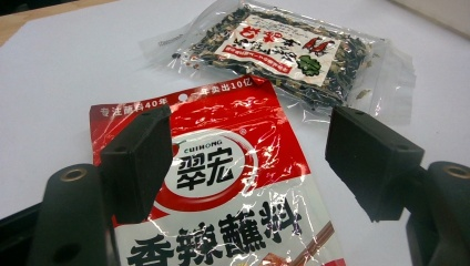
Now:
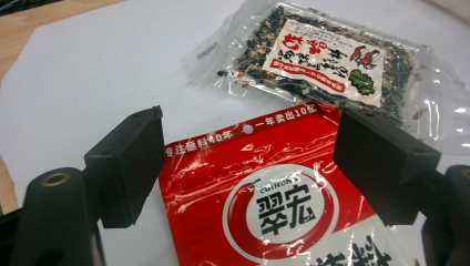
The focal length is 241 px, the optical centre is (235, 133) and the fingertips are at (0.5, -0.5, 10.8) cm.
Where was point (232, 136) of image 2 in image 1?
[166, 103]
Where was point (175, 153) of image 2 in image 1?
[112, 114]
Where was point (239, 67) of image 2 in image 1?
[195, 51]
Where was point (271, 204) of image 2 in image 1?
[192, 163]
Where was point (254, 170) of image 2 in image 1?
[183, 132]
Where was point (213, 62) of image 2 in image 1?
[172, 48]
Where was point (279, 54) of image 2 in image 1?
[234, 42]
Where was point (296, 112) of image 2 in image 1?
[232, 85]
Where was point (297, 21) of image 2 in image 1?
[259, 17]
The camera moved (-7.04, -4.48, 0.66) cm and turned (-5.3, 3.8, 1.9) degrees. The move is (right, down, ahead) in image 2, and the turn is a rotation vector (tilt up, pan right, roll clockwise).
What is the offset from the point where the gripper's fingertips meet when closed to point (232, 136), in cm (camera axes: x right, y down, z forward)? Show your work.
Same point in image 1: (166, 103)
Lens distortion: small
Without the rotation = (166, 103) rotated by (5.3, -3.8, -1.9) degrees = (146, 82)
Disparity in x = 146 − 232 = -86 px
Pixels from centre = 146 − 235 = -89 px
Depth = (focal length × move right − pixels from centre × move ahead) ÷ disparity = (241 × (-7.04) − (-89) × 0.66) ÷ (-86) = (-1696.64 − (-58.74)) ÷ (-86) = -1637.9 ÷ (-86) = 19.0 cm
Right of the camera = (x − centre x) × depth ÷ focal length = (232 − 235) × 19.0 ÷ 241 = -0.2 cm
Down from the camera = (y − centre y) × depth ÷ focal length = (136 − 133) × 19.0 ÷ 241 = 0.2 cm
From the fingertips = (right, down, depth) − fingertips = (-0.2, 0.2, 19.0) − (0.5, -0.5, 10.8) = (-0.7, 0.7, 8.2) cm
Would closing now pinch that exact spot? no
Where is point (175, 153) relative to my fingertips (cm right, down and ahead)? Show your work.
Same point in image 1: (112, 114)
Lens distortion: small
Without the rotation = (112, 114) rotated by (5.3, -3.8, -1.9) degrees = (89, 95)
Disparity in x = 89 − 175 = -86 px
Pixels from centre = 89 − 235 = -146 px
Depth = (focal length × move right − pixels from centre × move ahead) ÷ disparity = (241 × (-7.04) − (-146) × 0.66) ÷ (-86) = (-1696.64 − (-96.36)) ÷ (-86) = -1600.28 ÷ (-86) = 18.6 cm
Right of the camera = (x − centre x) × depth ÷ focal length = (175 − 235) × 18.6 ÷ 241 = -4.6 cm
Down from the camera = (y − centre y) × depth ÷ focal length = (153 − 133) × 18.6 ÷ 241 = 1.5 cm
From the fingertips = (right, down, depth) − fingertips = (-4.6, 1.5, 18.6) − (0.5, -0.5, 10.8) = (-5.1, 2.0, 7.8) cm
Would closing now pinch that exact spot? no
